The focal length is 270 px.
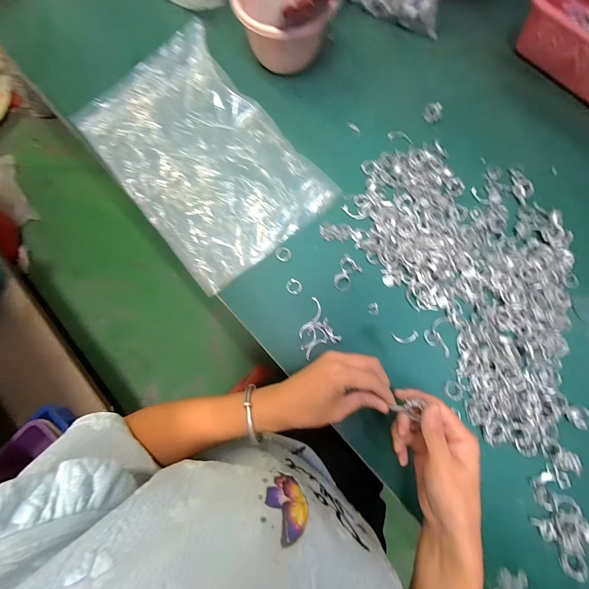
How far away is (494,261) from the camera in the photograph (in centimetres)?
38.8

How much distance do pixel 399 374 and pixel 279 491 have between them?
0.23m

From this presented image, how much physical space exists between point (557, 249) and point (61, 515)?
1.966 feet

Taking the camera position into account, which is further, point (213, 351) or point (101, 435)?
point (213, 351)

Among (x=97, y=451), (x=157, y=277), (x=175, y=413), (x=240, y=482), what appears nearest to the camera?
(x=240, y=482)

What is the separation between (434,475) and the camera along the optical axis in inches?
9.32

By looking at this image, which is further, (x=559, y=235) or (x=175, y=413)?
(x=559, y=235)

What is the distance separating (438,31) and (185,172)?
1.707ft

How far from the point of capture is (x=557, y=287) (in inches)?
15.04

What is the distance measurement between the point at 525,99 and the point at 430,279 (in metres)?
0.36

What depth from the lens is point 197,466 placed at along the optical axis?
238 millimetres

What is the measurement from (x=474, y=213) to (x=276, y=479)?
1.446 feet

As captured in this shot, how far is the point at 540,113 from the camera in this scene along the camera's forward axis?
0.44 m

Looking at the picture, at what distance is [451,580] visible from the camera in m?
0.24

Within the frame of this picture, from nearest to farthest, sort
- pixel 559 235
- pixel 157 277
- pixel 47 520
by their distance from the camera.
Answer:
pixel 47 520 → pixel 559 235 → pixel 157 277

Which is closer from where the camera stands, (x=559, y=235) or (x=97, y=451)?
(x=97, y=451)

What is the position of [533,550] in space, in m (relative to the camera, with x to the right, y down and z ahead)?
(0.293, 0.313, 0.329)

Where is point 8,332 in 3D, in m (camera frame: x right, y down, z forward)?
(-0.953, 0.126, 0.892)

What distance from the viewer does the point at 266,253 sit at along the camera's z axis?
39.9 cm

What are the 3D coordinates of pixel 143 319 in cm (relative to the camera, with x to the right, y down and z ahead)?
(-63.3, 10.6, 112.1)

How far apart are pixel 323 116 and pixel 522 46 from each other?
0.35m

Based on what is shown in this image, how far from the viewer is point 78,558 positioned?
5.68 inches

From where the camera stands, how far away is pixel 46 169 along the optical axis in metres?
1.15
